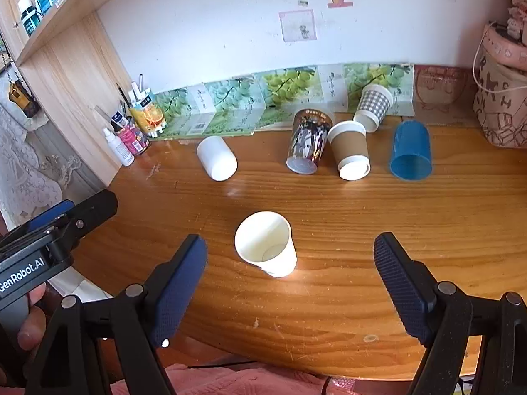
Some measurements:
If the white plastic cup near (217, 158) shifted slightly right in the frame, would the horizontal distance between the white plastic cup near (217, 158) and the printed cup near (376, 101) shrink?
Yes.
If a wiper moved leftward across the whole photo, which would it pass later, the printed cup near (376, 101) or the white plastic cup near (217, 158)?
The white plastic cup.
